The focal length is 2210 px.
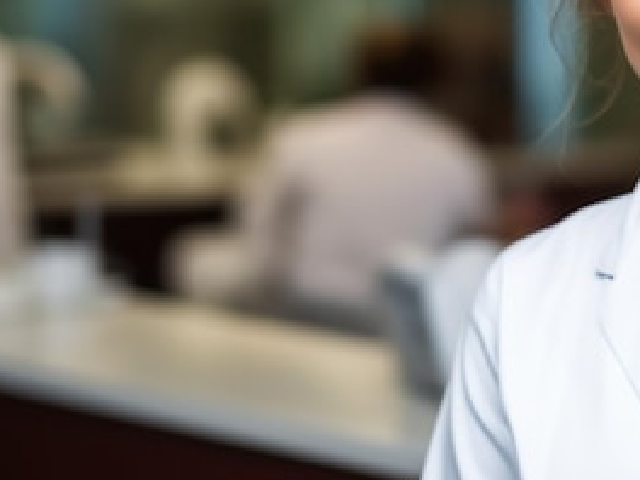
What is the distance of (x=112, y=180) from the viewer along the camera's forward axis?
7.70 metres

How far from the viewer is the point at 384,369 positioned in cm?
372

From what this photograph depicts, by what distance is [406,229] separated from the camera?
220 inches

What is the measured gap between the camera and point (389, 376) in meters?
3.63

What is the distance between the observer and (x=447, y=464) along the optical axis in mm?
1969

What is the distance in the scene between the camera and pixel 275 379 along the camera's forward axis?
3.58m

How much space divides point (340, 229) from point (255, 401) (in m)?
2.36

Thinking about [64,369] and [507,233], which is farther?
[507,233]

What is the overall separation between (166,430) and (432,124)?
242 centimetres

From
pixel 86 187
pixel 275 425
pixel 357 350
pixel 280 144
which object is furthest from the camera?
pixel 86 187

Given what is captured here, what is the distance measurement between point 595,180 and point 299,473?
503 cm

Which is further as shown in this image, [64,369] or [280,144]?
[280,144]

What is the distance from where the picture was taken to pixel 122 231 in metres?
7.49

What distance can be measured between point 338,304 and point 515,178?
270cm

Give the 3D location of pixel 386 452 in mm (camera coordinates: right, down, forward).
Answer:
(91, 288, 3010)

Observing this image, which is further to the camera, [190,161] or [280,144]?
[190,161]

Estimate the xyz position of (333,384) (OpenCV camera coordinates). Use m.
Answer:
(0.02, 0.23, 3.53)

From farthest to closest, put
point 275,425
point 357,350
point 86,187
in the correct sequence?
point 86,187 > point 357,350 > point 275,425

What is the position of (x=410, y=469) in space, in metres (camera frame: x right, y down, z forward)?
(0.12, 0.31, 2.98)

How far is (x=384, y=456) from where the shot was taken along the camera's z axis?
3.01 metres

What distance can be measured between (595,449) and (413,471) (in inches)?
46.8

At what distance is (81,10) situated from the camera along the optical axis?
8312 millimetres

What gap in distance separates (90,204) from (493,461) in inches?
121
